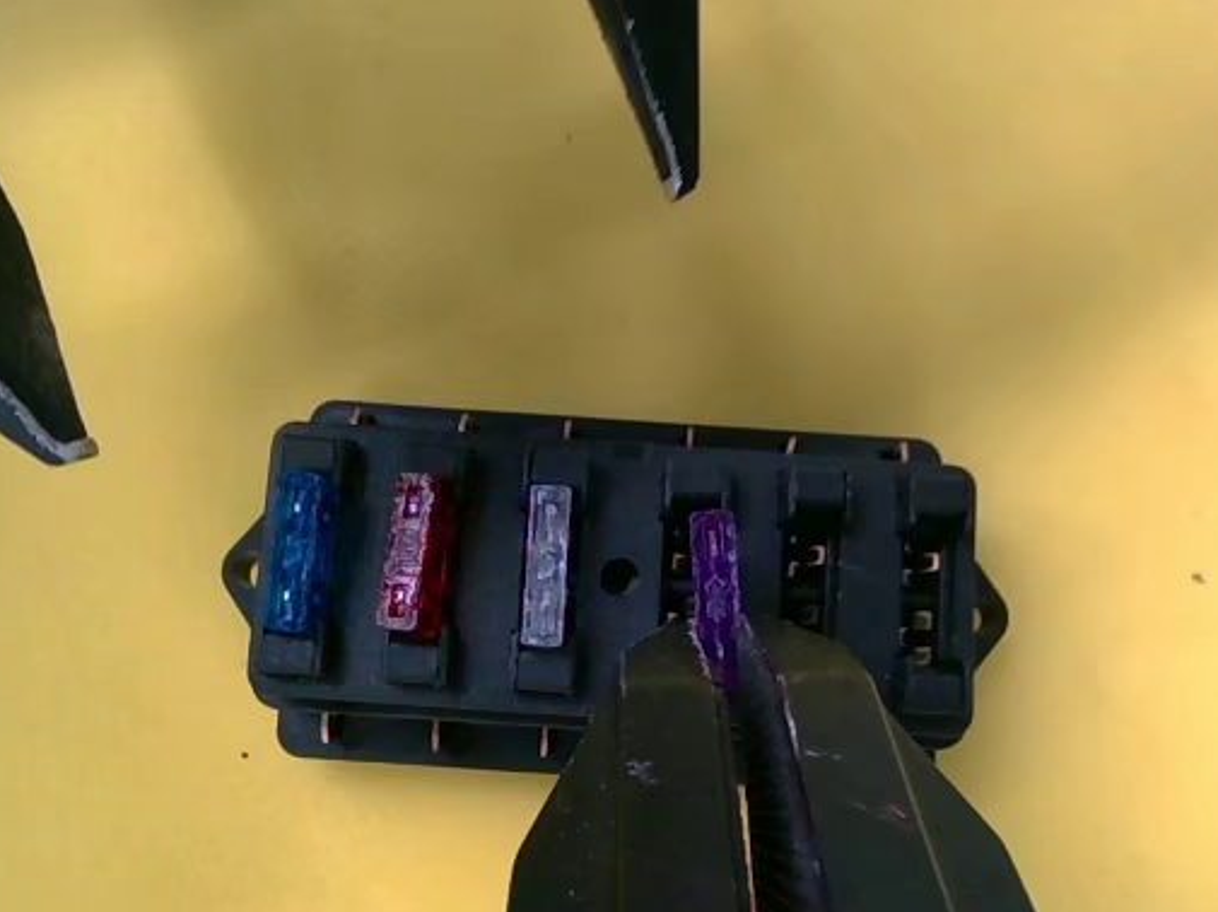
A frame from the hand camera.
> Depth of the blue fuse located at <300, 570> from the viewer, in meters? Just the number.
0.118
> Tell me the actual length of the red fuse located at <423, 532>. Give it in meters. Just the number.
0.020
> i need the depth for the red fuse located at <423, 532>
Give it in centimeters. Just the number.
11.9
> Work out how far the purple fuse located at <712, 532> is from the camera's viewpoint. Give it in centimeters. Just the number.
11.4
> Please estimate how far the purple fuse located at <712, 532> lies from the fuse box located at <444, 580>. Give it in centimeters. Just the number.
3.5
